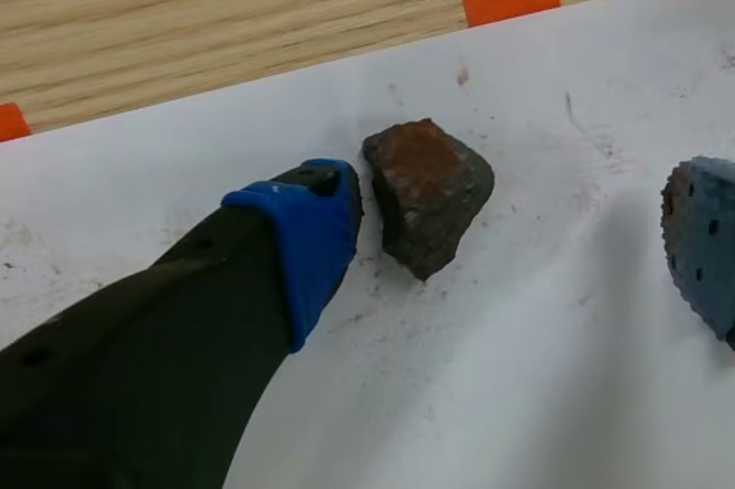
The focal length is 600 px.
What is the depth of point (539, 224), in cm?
12.7
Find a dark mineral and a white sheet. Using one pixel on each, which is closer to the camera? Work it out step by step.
Dark mineral: pixel (427, 195), depth ≈ 10.6 cm
White sheet: pixel (606, 386), depth ≈ 13.6 cm
Comparison: 10.6 < 13.6
Closer to the camera: dark mineral
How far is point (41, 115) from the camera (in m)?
0.105
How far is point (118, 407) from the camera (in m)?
0.068
